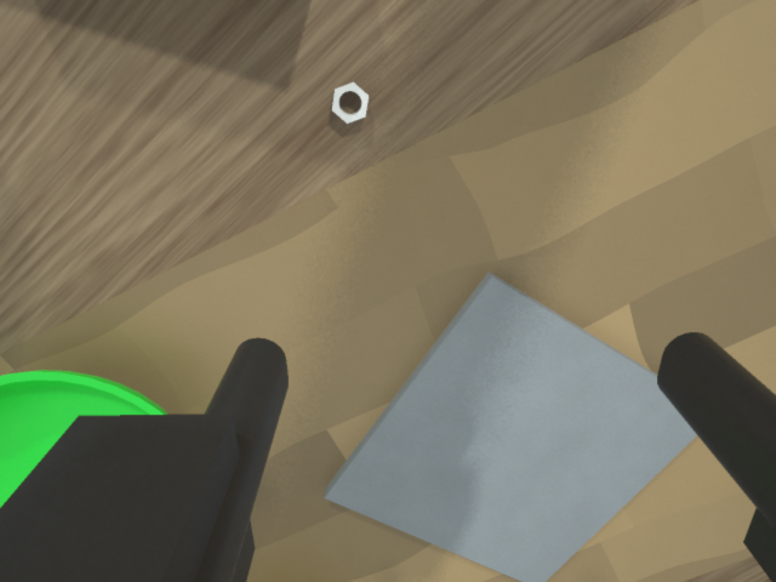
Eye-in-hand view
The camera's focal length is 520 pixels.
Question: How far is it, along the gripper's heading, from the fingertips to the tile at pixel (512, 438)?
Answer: around 7.5 centimetres

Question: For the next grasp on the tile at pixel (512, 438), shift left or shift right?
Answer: right

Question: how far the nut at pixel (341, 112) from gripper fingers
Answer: around 8.7 centimetres

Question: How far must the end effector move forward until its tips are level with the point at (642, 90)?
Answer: around 8.3 centimetres

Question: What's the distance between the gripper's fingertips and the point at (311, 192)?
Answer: around 8.8 centimetres

